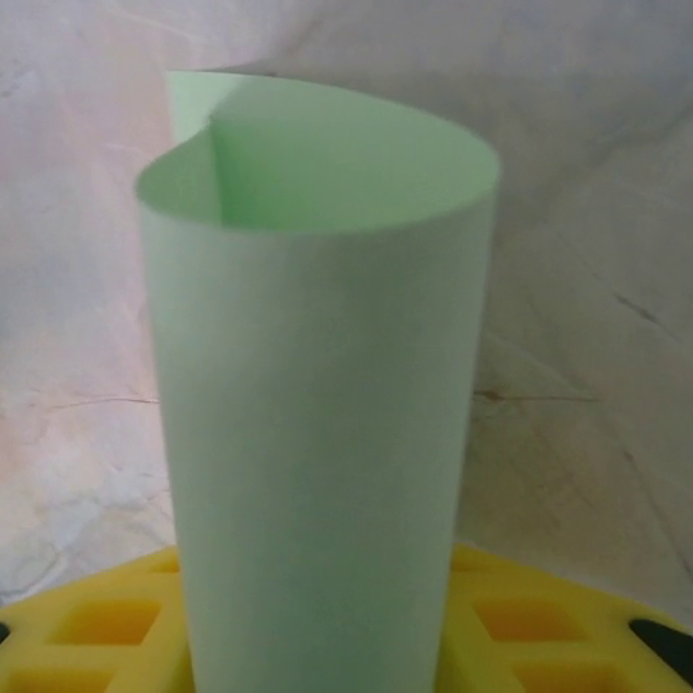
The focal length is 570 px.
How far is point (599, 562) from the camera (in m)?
0.083
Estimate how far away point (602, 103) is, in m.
0.060
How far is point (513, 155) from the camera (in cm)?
6.8
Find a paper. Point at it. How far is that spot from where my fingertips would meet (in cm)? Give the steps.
Where the fingertips would meet: at (314, 562), depth ≈ 9.3 cm
Paper: at (316, 217), depth ≈ 8.1 cm
Ahead = object depth - fingertip depth = 8.1 - 9.3 = -1.2 cm
Right of the fingertips ≈ 0.0 cm
Down from the fingertips ≈ -5.4 cm
Straight-line distance = sqrt(ahead^2 + right^2 + down^2) = sqrt((-1.2)^2 + 0.0^2 + (-5.4)^2) = 5.5 cm
